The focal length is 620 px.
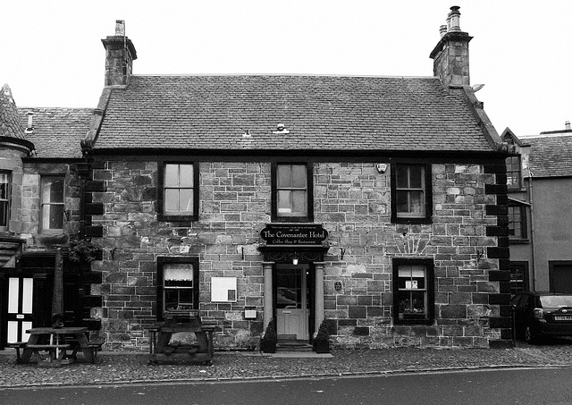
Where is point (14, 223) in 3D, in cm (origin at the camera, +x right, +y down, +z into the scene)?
(-735, 56, 1680)

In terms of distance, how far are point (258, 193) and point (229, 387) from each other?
6.40m

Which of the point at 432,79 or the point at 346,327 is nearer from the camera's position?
the point at 346,327

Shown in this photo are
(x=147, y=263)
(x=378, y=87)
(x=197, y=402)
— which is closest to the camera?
(x=197, y=402)

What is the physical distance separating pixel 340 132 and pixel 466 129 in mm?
3801

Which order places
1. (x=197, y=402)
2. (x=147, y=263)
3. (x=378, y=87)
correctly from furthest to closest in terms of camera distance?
(x=378, y=87)
(x=147, y=263)
(x=197, y=402)

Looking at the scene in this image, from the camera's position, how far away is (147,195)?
1672cm

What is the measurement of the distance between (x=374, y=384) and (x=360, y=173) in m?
6.75

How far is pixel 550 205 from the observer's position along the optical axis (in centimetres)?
2533

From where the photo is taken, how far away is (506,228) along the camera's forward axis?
17.2m

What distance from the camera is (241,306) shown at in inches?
647

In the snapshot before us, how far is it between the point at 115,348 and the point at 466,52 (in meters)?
13.8

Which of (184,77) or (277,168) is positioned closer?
(277,168)

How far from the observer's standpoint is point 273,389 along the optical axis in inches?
453

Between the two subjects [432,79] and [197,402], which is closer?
[197,402]

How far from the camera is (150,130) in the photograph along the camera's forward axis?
17.6 metres

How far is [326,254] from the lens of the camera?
16.7 meters

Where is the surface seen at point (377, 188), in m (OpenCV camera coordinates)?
(2.53, -0.39, 17.11)

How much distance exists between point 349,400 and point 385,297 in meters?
6.54

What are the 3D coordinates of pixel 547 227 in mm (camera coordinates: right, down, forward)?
(10668, 1021, 25312)

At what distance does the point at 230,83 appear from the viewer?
66.1 feet

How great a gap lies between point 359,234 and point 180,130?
19.1 feet

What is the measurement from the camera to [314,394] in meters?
10.9
